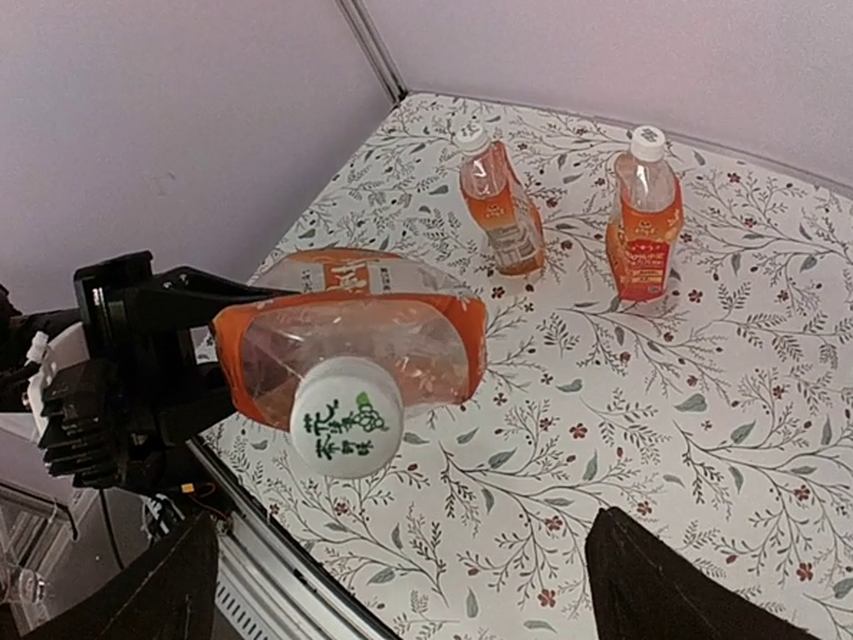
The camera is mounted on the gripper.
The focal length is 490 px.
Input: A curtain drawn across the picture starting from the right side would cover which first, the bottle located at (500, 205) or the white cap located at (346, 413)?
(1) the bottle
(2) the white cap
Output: (1) the bottle
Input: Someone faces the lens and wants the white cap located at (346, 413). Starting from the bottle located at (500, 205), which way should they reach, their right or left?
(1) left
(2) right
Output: (2) right
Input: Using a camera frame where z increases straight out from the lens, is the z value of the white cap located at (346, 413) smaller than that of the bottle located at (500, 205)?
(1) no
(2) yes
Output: (2) yes
